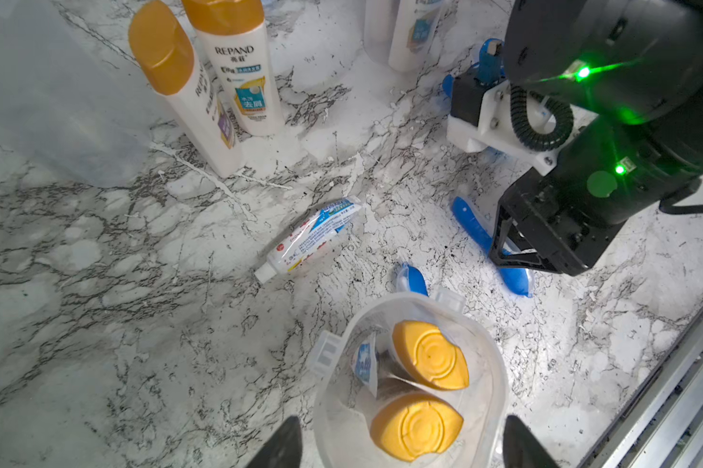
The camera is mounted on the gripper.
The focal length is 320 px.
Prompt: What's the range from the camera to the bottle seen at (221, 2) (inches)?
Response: Looks like 6.9 inches.

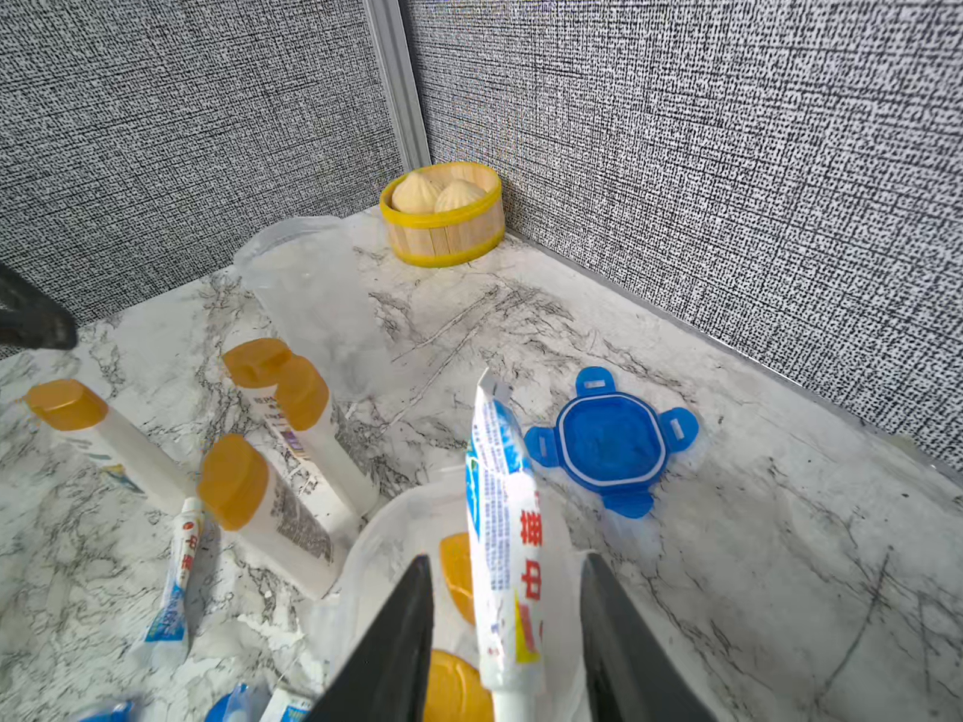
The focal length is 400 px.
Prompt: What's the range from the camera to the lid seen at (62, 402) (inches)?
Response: Looks like 9.4 inches.

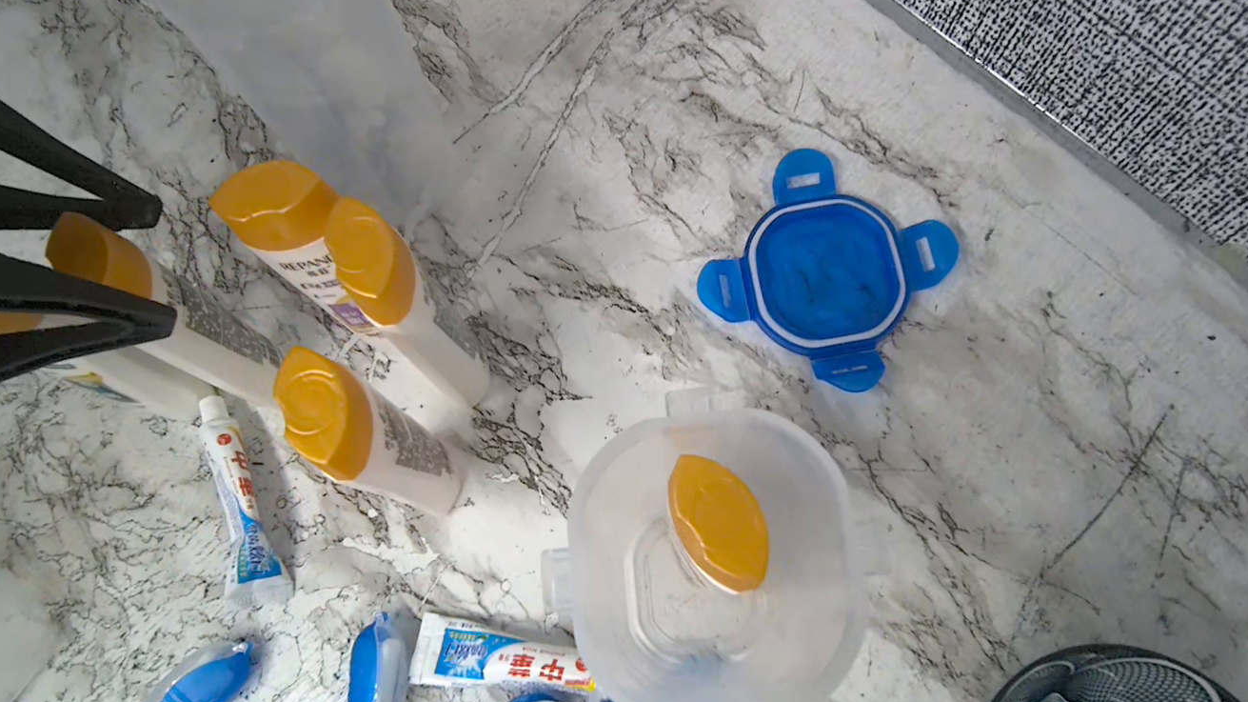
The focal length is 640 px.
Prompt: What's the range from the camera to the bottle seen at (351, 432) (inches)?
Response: Looks like 8.2 inches.

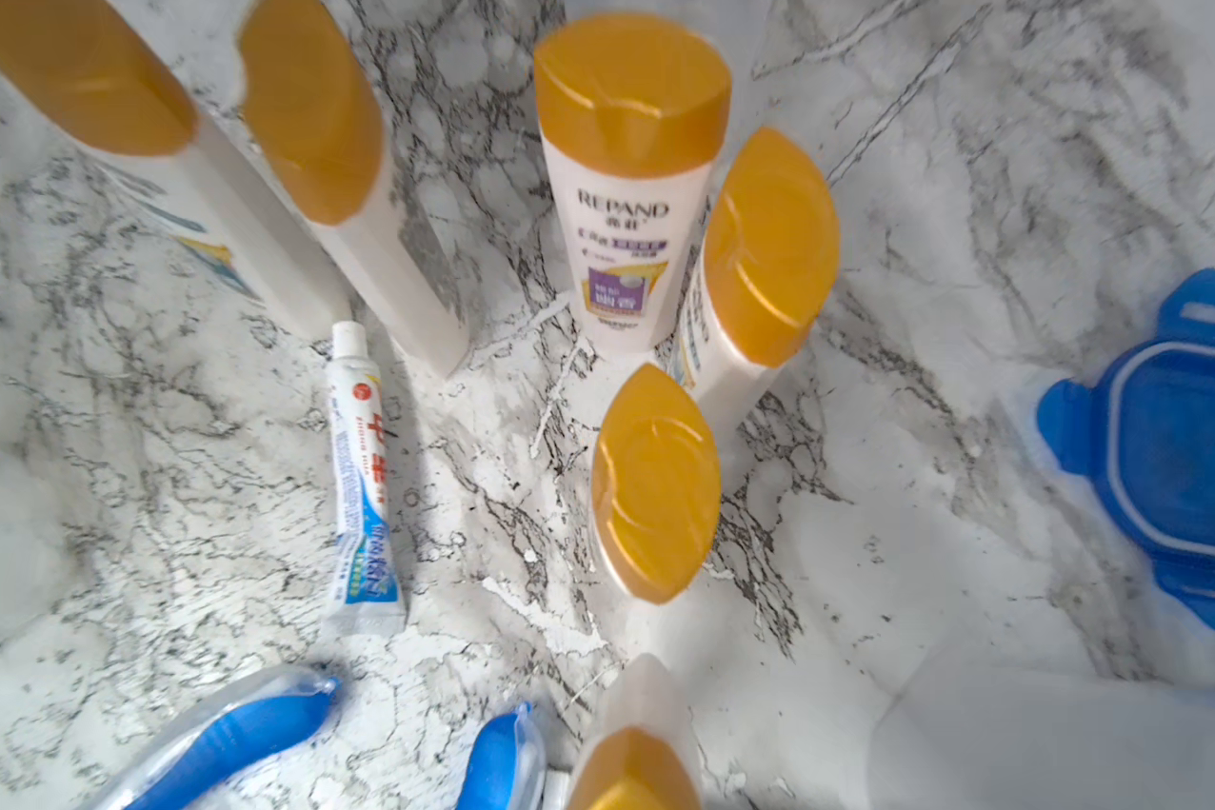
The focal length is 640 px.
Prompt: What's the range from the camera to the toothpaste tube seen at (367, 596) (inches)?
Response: Looks like 8.4 inches.

